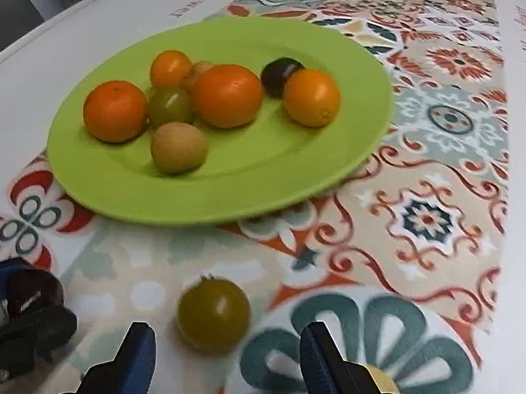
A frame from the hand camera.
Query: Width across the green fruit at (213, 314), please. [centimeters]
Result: I'd estimate 2.7 centimeters.
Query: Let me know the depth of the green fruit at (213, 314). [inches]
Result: 5.2 inches from the camera.
